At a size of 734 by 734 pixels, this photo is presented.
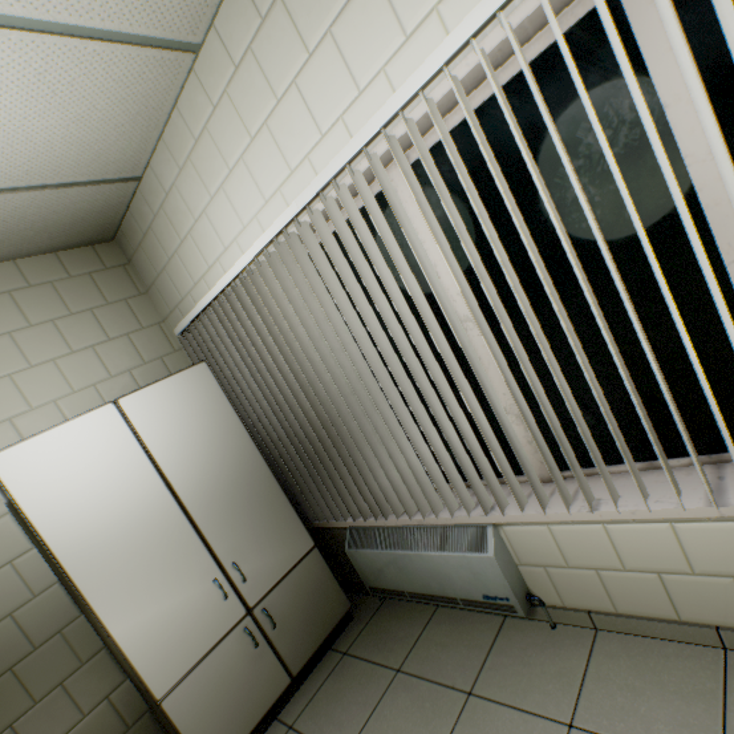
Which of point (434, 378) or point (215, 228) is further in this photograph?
point (215, 228)

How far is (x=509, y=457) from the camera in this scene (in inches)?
84.4

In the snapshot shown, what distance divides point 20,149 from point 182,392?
1391 millimetres

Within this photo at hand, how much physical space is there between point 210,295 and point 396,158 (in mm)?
1541

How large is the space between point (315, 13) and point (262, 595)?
2.94 metres

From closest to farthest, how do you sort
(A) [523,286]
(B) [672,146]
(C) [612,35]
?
(C) [612,35] < (B) [672,146] < (A) [523,286]

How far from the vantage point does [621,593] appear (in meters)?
1.84

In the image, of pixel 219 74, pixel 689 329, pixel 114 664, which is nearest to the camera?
pixel 689 329

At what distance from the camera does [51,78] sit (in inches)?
71.1

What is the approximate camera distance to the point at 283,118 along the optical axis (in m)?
1.96

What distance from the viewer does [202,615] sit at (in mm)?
2341

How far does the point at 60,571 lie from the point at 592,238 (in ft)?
9.34

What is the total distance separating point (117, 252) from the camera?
333cm

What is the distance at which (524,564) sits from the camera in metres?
2.12

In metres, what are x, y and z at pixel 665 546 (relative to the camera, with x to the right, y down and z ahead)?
(1.19, 0.72, 1.64)

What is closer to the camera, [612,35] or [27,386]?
[612,35]

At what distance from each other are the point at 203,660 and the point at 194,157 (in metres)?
2.78

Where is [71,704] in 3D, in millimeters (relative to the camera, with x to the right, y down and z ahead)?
(-1714, 1957, 2368)

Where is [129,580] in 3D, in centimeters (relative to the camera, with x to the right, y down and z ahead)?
(-124, 112, 217)

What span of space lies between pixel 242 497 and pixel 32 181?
81.5 inches

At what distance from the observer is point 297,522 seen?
289 centimetres

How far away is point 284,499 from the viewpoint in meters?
2.88

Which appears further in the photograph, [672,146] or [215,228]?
[215,228]
